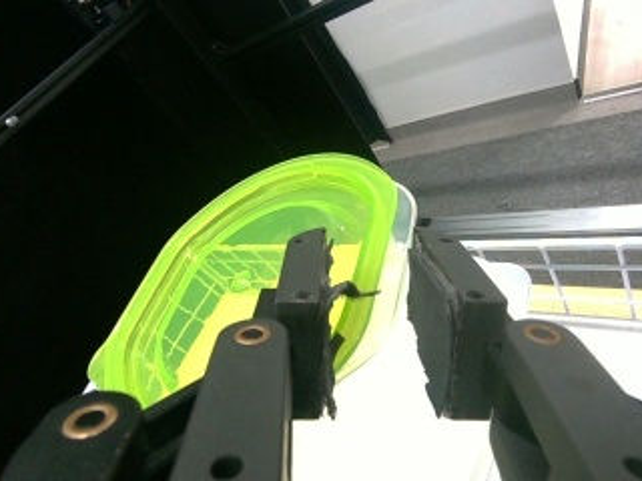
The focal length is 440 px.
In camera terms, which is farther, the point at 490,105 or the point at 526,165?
the point at 490,105

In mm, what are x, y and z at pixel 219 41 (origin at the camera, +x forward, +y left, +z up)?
(1298, 300, 593)

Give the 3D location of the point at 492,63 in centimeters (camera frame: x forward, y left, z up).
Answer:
(153.5, -61.4, 63.4)

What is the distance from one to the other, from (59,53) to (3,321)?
0.631 metres

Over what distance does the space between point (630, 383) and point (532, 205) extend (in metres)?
1.237

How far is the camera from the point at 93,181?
1.094 meters

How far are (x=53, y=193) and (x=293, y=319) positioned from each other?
45.17 inches

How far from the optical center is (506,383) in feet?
0.232

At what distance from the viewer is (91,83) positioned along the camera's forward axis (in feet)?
3.533

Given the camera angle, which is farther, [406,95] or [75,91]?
[406,95]

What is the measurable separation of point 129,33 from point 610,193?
135.3cm

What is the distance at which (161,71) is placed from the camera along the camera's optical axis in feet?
3.927

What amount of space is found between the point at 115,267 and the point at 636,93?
164.2 centimetres

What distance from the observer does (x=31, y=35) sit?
0.996 m

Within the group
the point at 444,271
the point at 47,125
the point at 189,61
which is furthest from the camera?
the point at 189,61

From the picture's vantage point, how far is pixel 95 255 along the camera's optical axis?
3.631ft

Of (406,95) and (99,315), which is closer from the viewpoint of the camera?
(99,315)

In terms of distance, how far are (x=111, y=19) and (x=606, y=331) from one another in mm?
1262

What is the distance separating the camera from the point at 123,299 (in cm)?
115.9

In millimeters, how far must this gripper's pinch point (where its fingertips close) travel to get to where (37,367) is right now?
1159

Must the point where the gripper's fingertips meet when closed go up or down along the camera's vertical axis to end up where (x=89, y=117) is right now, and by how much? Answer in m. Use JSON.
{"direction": "up", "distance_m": 0.312}

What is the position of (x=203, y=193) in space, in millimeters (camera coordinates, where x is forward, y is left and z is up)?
(1323, 353, 142)

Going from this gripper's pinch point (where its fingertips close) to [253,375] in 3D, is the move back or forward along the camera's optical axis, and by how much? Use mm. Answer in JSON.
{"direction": "back", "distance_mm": 49}

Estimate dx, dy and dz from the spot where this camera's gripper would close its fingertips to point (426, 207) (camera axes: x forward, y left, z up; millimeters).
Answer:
(1415, -361, 125)

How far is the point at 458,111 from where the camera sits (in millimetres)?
1728

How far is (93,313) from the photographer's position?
110.3cm

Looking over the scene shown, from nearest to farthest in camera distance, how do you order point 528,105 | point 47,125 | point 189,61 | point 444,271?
point 444,271 < point 47,125 < point 189,61 < point 528,105
